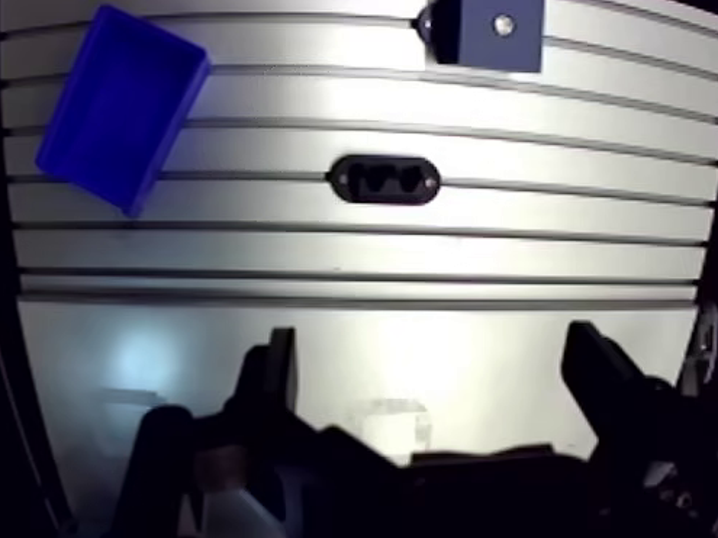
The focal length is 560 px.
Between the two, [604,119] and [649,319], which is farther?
[649,319]

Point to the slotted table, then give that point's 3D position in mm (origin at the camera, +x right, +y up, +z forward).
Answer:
(347, 308), at (-12, -39, 556)

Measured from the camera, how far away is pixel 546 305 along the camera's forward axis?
0.587 metres

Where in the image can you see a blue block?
[490,31]

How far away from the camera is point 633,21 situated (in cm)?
48.8

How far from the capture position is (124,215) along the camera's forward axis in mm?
509

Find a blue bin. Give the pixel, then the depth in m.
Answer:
(121, 108), 0.475 m

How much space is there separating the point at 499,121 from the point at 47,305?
1.638ft

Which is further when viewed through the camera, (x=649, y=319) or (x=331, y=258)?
(x=649, y=319)

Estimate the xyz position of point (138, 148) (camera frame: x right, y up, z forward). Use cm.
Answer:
(-20.7, 11.4, 48.9)

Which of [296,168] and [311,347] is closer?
[296,168]

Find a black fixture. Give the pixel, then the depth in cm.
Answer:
[386, 180], 50.8 cm

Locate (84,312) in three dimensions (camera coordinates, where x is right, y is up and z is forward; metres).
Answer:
(-0.284, -0.045, 0.528)

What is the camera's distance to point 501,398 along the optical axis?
612 mm

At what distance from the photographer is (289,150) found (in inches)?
20.02

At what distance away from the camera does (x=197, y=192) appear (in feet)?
1.684

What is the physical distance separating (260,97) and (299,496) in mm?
443

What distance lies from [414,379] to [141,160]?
0.359m

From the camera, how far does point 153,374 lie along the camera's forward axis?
56.0cm

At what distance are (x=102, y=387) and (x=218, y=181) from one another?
0.266 meters

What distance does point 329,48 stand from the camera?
0.479m
